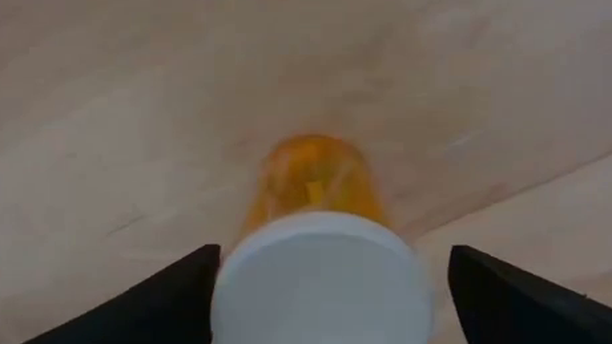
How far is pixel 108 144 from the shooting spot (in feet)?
0.476

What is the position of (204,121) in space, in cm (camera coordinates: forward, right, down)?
(14.2, -3.4, -1.7)

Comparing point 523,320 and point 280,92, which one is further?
point 280,92

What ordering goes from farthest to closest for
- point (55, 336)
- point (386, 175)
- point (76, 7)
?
point (386, 175) → point (76, 7) → point (55, 336)

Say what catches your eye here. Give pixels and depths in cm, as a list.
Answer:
- amber bottle (319, 286): 8.0 cm

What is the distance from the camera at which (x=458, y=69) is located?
137 mm

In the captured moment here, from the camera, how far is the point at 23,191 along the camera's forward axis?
0.151 m

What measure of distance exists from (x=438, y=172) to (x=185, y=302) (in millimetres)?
102

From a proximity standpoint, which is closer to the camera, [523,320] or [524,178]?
[523,320]

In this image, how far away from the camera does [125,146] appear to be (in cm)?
14.6

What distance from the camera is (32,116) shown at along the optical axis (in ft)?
0.461

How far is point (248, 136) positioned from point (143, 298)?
80mm

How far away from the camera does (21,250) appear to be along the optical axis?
16.1cm

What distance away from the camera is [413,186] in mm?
153

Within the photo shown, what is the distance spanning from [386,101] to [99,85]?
0.302 feet

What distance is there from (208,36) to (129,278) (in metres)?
0.099

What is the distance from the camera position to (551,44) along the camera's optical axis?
0.440 feet

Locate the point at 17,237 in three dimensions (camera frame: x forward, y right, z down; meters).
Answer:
(0.159, -0.108, 0.025)
